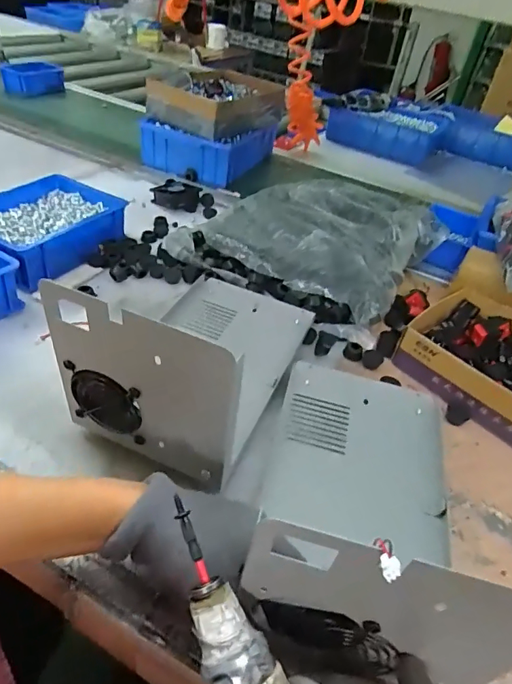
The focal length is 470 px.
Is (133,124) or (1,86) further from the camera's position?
(1,86)

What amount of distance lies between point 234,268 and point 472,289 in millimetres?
325

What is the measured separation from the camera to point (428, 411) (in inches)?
18.91

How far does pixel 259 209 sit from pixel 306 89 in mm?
562

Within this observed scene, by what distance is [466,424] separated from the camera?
0.509 meters

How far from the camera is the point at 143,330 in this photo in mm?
315

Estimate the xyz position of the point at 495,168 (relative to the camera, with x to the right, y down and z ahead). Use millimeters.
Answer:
(641, -463, 1246)

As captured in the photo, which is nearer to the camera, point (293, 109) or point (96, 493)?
point (96, 493)

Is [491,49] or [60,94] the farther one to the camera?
[491,49]

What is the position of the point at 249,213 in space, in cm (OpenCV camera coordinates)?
(-1.1, -21.0, 76.5)

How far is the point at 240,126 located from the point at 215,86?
0.108 meters

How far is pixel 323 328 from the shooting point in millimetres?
592

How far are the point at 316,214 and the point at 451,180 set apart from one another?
2.321 ft

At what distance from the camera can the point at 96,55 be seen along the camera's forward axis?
6.315 ft

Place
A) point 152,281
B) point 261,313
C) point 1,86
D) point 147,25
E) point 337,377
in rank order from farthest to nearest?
point 147,25 > point 1,86 > point 152,281 > point 261,313 > point 337,377

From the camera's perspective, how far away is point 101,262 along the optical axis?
65.0cm

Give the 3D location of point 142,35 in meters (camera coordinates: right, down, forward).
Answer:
(-0.505, -1.359, 2.068)

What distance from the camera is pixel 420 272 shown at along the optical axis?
0.751m

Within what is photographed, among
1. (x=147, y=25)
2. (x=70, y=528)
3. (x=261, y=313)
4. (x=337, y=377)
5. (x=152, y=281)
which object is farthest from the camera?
(x=147, y=25)

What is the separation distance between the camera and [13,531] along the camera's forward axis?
28.3 cm

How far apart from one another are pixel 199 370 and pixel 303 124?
3.312 ft

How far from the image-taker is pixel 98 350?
1.149 feet

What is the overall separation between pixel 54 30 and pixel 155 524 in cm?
244.8
